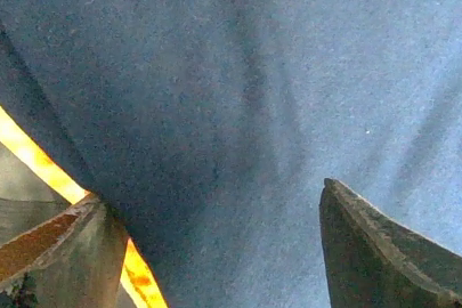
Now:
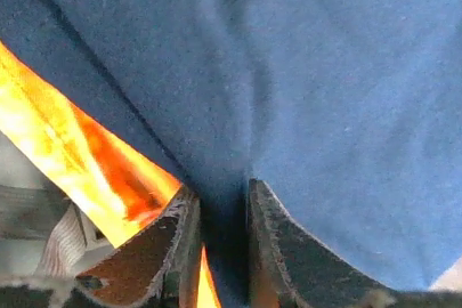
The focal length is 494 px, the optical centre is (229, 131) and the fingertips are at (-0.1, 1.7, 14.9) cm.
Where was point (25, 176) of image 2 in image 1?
[32, 187]
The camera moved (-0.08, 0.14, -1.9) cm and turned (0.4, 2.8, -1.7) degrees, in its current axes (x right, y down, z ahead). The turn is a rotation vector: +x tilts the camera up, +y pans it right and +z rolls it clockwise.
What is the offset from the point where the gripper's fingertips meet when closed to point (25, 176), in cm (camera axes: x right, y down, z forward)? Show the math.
In image 1: (32, 187)
Lens distortion: small
Without the rotation = (32, 187) rotated by (-0.4, -2.8, 1.7) degrees = (2, 185)
Disparity in x = 2 − 25 = -23 px
Pixels from centre = 2 − 229 = -227 px
Depth = (focal length × move right − pixels from centre × move ahead) ÷ disparity = (494 × (-0.08) − (-227) × (-1.9)) ÷ (-23) = (-39.52 − 431.3) ÷ (-23) = -470.82 ÷ (-23) = 20.5 cm
Right of the camera = (x − centre x) × depth ÷ focal length = (25 − 229) × 20.5 ÷ 494 = -8.5 cm
Down from the camera = (y − centre y) × depth ÷ focal length = (176 − 131) × 20.5 ÷ 494 = 1.9 cm
From the fingertips = (right, down, depth) − fingertips = (-8.5, 1.9, 20.5) − (-0.1, 1.7, 14.9) = (-8.4, 0.2, 5.6) cm
Between the fingers? no
